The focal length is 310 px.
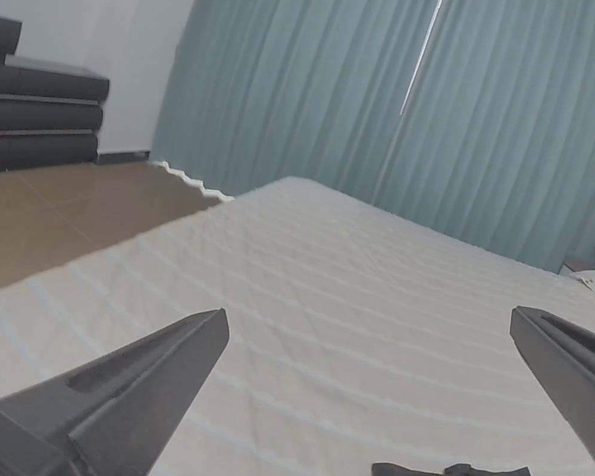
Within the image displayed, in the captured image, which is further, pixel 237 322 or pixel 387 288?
pixel 387 288

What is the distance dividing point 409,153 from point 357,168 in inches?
12.48

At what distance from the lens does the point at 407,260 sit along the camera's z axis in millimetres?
985

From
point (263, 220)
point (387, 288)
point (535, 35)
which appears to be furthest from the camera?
point (535, 35)

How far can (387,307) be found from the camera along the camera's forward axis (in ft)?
2.29

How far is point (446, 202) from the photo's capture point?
5.323 feet

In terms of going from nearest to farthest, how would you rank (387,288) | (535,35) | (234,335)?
(234,335), (387,288), (535,35)

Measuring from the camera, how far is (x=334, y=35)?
153.9 cm

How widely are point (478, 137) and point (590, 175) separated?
2.480ft

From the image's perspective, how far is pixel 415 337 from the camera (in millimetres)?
617

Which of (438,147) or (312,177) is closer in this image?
(438,147)

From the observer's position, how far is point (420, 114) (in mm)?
1520

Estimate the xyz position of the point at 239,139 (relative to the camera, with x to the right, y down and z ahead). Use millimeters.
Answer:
(-389, -617, 1944)

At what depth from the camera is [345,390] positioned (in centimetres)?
46.1

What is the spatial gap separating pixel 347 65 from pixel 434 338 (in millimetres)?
1533

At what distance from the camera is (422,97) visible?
4.874 ft

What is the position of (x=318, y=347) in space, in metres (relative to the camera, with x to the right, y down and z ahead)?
(0.031, 0.188, 0.535)

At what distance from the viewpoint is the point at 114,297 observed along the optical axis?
0.47 metres

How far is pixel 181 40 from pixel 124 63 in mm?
476

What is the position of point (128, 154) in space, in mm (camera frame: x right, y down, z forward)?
(-1202, -523, 2036)

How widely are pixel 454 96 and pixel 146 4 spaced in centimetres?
196.2

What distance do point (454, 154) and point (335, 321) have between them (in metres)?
1.36

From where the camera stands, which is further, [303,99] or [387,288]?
[303,99]
